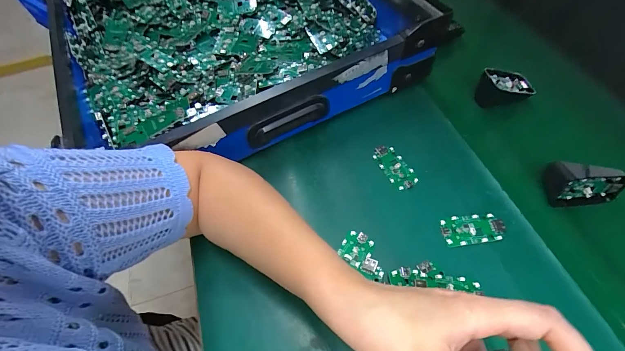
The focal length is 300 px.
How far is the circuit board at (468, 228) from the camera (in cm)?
31.7
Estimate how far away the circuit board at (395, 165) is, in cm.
36.2
